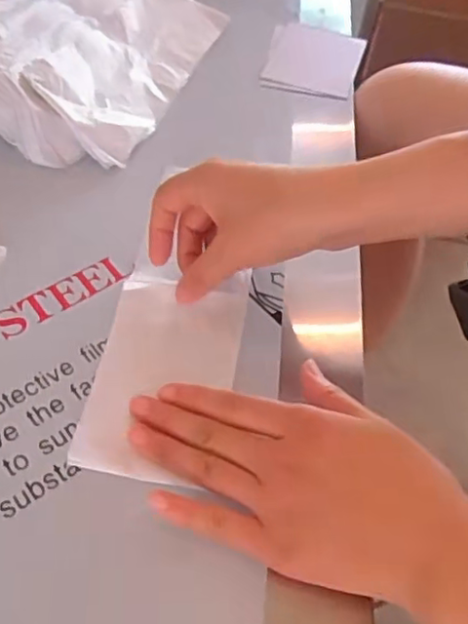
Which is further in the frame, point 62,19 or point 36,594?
point 62,19

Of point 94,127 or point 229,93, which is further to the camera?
point 229,93

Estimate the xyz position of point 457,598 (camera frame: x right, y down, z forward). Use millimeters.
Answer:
(83, 107, 232)

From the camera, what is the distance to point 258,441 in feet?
0.994

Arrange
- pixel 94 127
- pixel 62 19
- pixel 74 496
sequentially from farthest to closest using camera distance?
1. pixel 62 19
2. pixel 94 127
3. pixel 74 496

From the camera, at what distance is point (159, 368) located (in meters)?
0.363

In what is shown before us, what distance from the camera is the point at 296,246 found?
1.043 feet

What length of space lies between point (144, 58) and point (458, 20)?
0.512m

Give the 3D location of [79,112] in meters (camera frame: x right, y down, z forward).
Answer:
(-0.116, -0.149, 0.458)

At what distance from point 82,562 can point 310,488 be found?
0.384 ft

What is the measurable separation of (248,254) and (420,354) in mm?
697

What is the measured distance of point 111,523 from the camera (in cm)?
30.5

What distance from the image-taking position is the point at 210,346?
0.375 m

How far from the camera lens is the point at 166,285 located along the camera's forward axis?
1.288 feet

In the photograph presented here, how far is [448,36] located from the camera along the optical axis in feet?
2.829

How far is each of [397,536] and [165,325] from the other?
187 mm

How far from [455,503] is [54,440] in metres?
0.200

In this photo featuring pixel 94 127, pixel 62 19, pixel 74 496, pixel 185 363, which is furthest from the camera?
pixel 62 19

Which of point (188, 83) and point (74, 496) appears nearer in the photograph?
point (74, 496)

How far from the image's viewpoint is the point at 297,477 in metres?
0.284

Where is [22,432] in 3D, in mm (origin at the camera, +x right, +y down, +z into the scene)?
(-115, 66, 327)

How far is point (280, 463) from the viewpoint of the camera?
0.293 m

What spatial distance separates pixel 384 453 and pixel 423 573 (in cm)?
5.6
